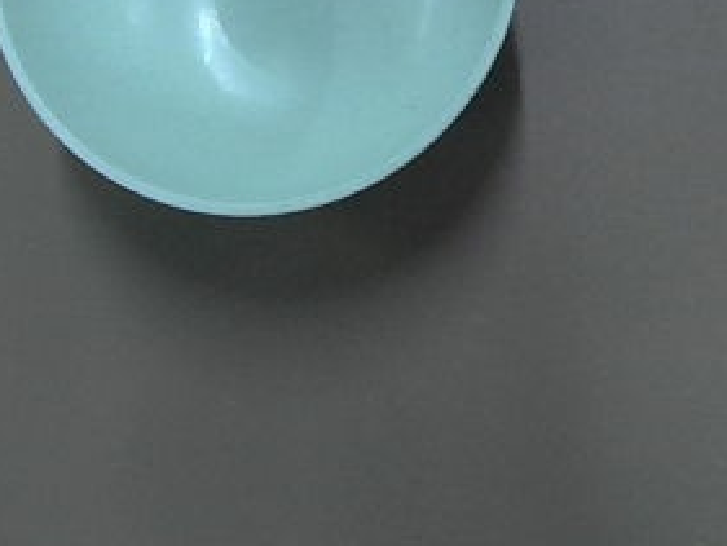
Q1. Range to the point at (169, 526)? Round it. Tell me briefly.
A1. Roughly 36 centimeters.

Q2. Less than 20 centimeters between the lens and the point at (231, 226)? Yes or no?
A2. No

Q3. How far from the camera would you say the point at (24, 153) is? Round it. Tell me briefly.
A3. It's 37 centimeters away.

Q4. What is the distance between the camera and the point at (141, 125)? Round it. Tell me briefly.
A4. Somewhere near 32 centimeters.

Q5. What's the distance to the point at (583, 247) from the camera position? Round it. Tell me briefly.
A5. 33 centimeters, roughly.

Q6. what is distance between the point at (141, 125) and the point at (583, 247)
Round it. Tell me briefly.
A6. Somewhere around 12 centimeters.

